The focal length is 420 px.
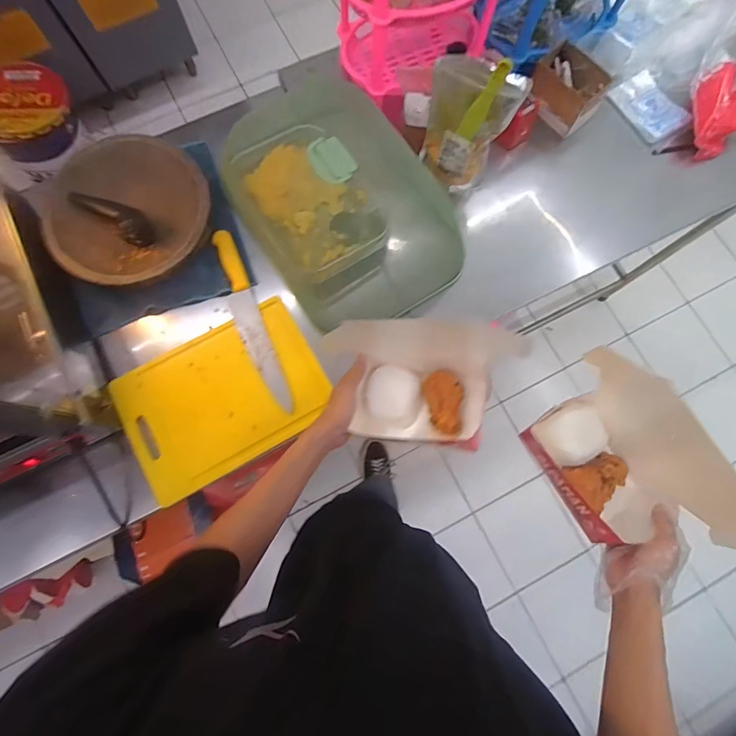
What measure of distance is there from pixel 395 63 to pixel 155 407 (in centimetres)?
83.2

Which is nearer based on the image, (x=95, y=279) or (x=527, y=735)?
(x=527, y=735)

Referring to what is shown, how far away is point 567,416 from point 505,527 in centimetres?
109.5

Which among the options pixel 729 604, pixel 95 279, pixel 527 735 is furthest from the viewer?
pixel 729 604

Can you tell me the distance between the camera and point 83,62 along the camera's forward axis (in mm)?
1535

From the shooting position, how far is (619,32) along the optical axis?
35.65 inches

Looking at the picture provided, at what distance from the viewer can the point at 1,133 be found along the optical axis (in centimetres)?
140.1

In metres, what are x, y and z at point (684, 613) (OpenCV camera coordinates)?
(1.107, 0.860, 1.465)

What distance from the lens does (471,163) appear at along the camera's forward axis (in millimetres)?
791

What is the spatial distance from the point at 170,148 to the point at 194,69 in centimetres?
151.0

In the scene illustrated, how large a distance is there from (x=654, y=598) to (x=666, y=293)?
5.149ft

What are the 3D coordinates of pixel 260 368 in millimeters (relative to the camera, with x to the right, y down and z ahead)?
(-193, 0, 750)

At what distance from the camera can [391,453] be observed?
1.565 metres

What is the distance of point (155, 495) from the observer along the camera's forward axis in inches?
28.81

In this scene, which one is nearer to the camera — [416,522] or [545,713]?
[545,713]

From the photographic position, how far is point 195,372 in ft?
2.473

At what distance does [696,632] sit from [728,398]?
33.94 inches

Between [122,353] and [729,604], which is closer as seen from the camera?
[122,353]

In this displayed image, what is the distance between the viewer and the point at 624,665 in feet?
1.551

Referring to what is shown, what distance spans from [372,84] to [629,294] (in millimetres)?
1362

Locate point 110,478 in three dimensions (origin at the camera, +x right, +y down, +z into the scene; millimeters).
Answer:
(-451, 194, 733)

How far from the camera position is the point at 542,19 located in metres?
0.906

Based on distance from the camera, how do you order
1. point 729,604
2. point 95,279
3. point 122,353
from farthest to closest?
point 729,604 > point 122,353 > point 95,279
